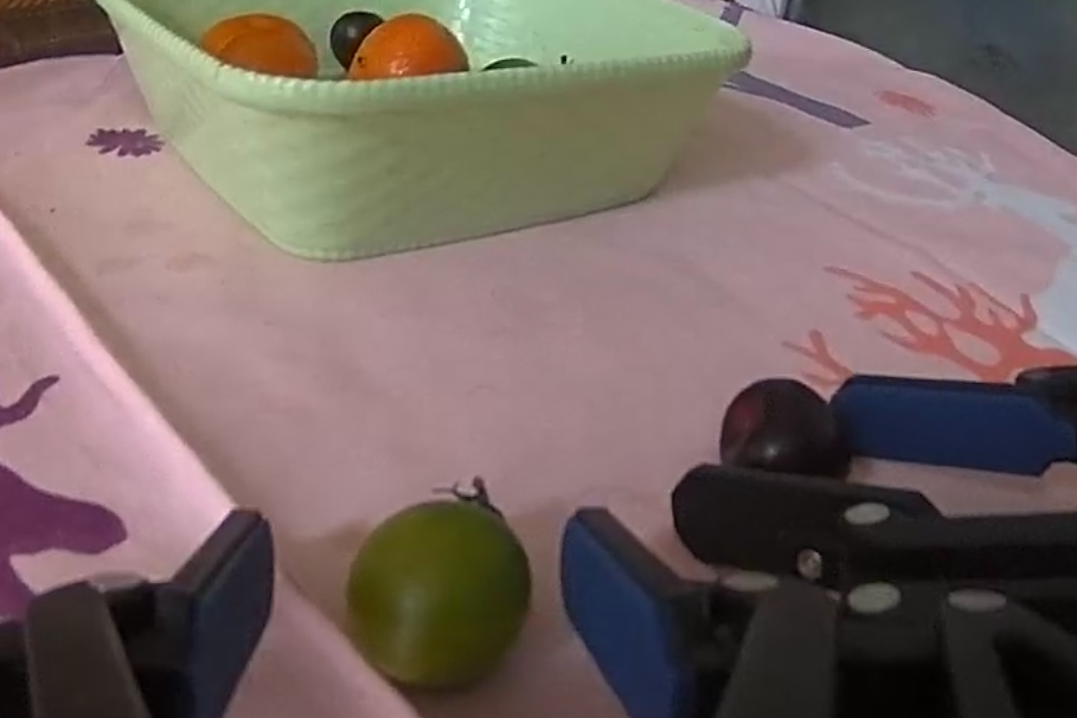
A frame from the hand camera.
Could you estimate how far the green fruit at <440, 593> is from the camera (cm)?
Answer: 14.7 cm.
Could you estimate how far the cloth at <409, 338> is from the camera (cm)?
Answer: 24.3 cm.
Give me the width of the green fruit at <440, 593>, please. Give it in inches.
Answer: 1.2 in.
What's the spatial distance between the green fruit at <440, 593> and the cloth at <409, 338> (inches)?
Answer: 4.0 in.
